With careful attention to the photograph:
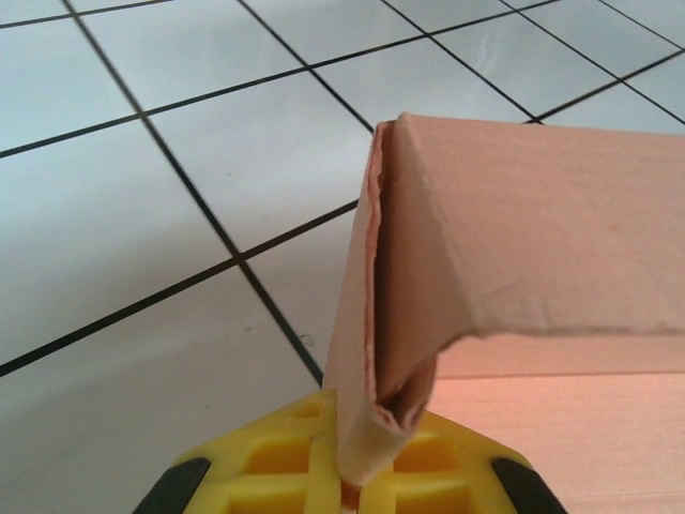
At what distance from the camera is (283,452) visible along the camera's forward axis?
0.072 metres

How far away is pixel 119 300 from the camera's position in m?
0.155

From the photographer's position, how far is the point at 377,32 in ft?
0.939

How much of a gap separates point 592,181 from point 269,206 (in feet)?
0.476

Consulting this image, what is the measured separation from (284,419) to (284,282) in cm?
9.5

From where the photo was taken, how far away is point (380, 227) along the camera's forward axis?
0.220 ft

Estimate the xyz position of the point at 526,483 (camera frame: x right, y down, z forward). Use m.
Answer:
(0.026, 0.031, 0.058)

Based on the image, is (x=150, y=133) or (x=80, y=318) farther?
(x=150, y=133)

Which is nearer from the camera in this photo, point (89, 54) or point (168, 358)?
point (168, 358)

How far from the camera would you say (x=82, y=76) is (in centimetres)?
22.0

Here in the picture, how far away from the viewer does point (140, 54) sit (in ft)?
0.777

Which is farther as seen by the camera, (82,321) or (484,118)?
(484,118)

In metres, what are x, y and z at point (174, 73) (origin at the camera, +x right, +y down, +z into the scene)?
(-0.091, -0.102, 0.232)

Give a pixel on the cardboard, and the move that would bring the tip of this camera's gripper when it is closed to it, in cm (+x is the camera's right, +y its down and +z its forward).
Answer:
[535,236], offset (2.3, -3.7, -4.1)

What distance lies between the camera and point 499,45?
11.85 inches

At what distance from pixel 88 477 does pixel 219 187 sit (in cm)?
12.0

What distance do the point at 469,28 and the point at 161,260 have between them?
277mm

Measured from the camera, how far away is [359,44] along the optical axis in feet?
0.903
